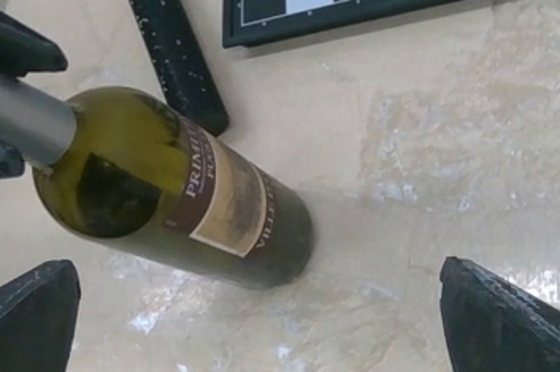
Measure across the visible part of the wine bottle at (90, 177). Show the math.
Physical span: about 6.7 cm
Opposite edges: (72, 230), (123, 88)
Apparent span = sqrt((123 - 72)^2 + (230 - 88)^2) = 151 px
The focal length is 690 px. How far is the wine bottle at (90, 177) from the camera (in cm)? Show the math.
Distance = focal length * physical span / apparent span = 690 * 6.7 / 151 = 30.6 cm
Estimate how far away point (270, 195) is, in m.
0.40
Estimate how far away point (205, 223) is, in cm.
33.5
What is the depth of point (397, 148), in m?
0.46
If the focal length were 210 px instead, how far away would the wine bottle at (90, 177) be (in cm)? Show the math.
Distance = focal length * physical span / apparent span = 210 * 6.7 / 151 = 9.3 cm
